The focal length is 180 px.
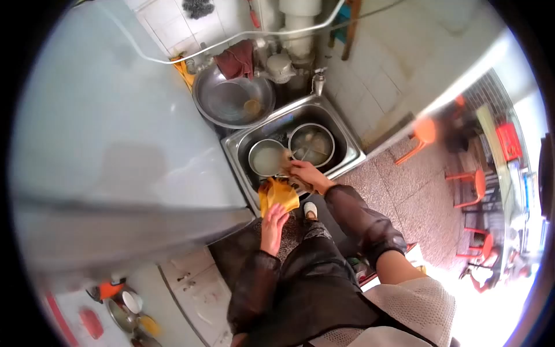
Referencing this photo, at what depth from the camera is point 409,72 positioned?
10.96 inches

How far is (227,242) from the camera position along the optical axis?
1261mm

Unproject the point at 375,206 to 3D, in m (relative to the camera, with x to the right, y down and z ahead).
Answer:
(0.756, 0.232, 1.302)

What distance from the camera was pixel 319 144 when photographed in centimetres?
79.5

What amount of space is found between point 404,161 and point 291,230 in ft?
3.88

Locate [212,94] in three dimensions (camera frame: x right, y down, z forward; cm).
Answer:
(-31.1, -37.1, 68.4)

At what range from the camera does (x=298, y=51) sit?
0.49 metres

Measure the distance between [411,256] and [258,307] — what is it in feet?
3.08

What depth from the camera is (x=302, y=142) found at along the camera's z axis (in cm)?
79.5

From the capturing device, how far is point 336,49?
472 mm

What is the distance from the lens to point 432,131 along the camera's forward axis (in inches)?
35.66

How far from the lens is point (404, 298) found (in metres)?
0.15

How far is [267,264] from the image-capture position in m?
0.40

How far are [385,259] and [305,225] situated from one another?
0.98 meters

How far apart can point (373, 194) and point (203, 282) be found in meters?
1.41

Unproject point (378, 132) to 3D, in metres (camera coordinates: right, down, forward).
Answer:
(0.320, -0.151, 0.519)
